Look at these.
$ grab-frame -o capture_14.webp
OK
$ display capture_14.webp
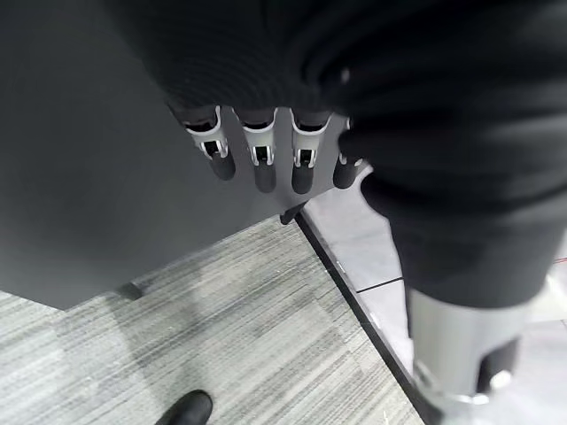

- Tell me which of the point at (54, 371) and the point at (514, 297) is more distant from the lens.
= point at (54, 371)
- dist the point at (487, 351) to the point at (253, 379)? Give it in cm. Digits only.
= 56.9
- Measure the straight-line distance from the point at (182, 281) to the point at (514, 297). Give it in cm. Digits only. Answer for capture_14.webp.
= 60.0
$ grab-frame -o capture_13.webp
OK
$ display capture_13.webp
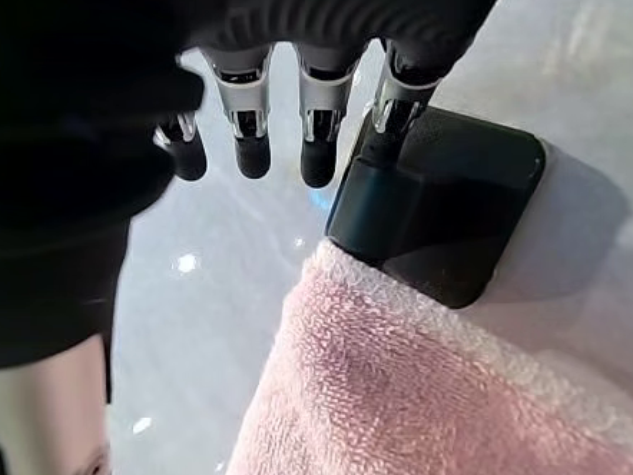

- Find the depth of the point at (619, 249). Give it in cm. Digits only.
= 18.7
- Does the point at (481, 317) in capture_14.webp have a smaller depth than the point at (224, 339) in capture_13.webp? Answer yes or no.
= Yes
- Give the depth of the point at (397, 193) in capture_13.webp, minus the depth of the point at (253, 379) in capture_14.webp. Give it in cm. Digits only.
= -36.0
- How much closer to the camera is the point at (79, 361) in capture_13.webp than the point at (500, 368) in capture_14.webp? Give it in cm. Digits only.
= 2.1
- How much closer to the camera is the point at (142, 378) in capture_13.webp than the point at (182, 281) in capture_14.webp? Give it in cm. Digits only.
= 24.3
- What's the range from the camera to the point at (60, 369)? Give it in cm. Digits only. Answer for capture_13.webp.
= 6.1
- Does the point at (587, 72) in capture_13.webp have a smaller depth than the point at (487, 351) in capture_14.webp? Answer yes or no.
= No
